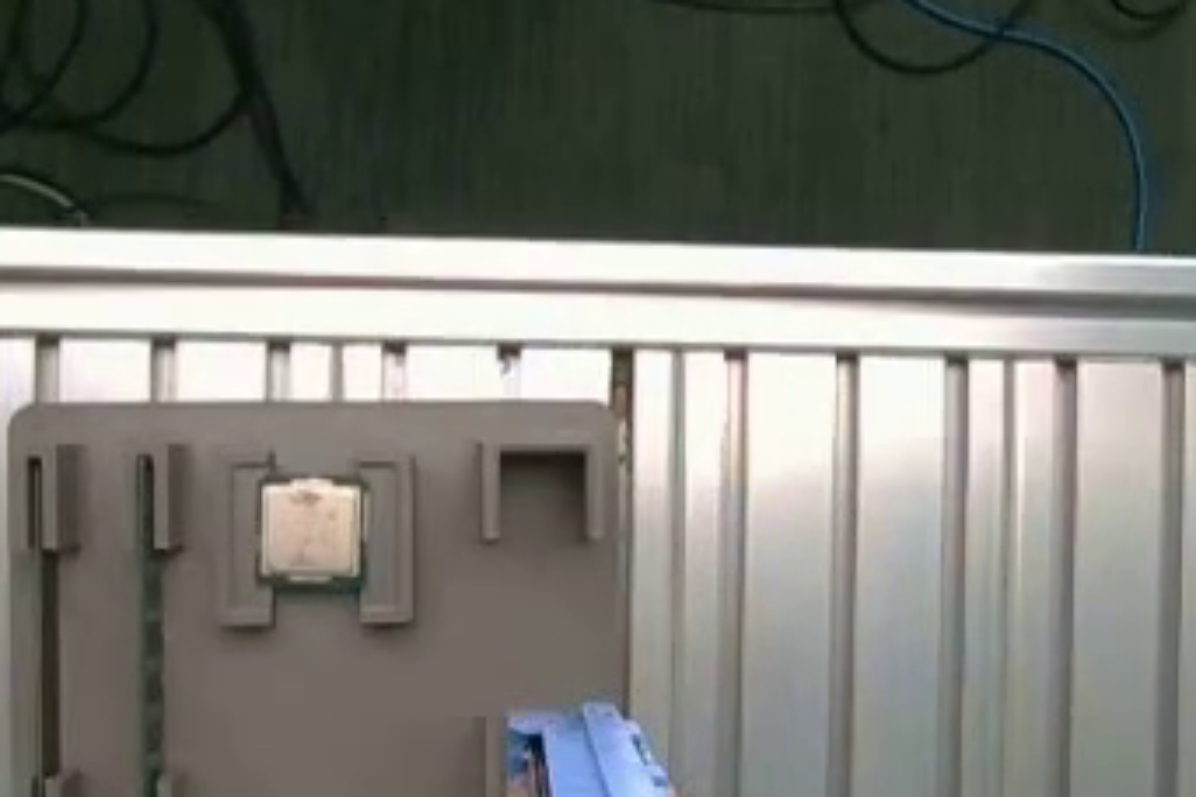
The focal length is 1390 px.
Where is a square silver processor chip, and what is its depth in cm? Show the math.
Location: (312, 519)
Endpoints: (311, 480), (311, 585)
Size in the image = 585 - 480 = 105 px
True size ≈ 3.5 cm
Depth = focal length * true size / size in the image = 1390 * 3.5 / 105 = 46.3 cm
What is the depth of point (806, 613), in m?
0.491
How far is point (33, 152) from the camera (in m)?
1.311
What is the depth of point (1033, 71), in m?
1.356
